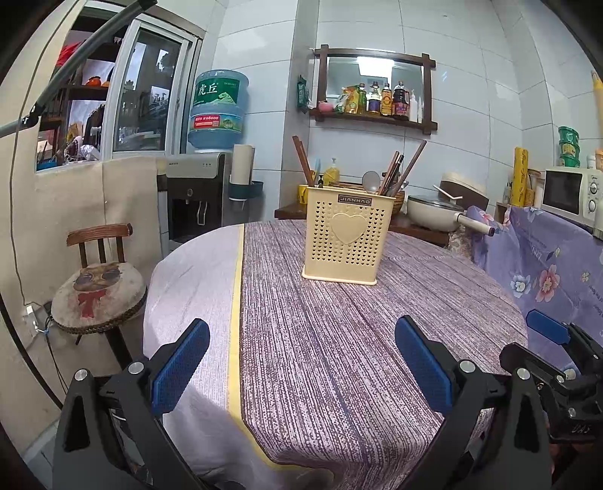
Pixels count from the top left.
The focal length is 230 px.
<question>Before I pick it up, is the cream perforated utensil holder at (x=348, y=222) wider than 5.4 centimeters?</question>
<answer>yes</answer>
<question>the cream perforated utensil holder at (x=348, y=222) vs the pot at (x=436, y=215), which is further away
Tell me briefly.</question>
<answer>the pot</answer>
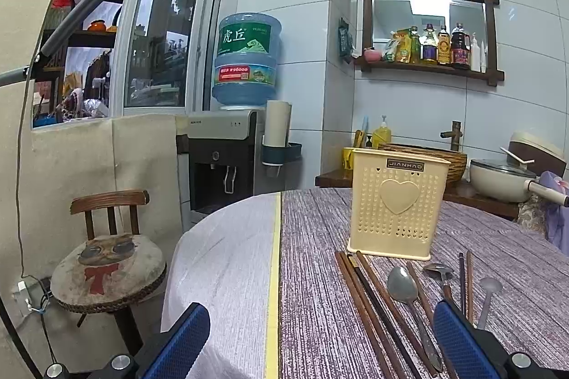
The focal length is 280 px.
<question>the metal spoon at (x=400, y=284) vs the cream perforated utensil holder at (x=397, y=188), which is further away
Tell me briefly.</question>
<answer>the cream perforated utensil holder</answer>
